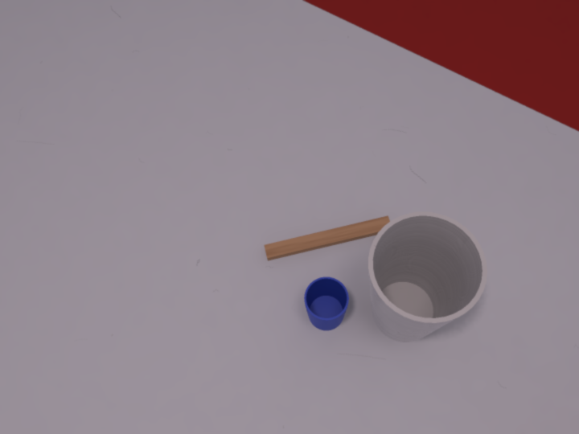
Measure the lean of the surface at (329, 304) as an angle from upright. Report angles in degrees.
Around 90 degrees.
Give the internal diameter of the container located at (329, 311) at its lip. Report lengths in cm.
Around 3.1 centimeters.
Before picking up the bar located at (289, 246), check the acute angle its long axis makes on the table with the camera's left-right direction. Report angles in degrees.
Around 13 degrees.
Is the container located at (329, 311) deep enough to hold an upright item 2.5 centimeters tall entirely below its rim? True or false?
True.
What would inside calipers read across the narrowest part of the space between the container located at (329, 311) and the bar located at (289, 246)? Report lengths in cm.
Around 4.1 centimeters.
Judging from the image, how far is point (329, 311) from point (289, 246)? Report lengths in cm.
Around 6.5 centimeters.
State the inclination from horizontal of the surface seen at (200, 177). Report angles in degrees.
Around 0 degrees.
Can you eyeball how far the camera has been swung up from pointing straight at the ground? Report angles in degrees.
Around 24 degrees.
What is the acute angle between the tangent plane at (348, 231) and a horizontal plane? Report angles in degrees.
Around 0 degrees.
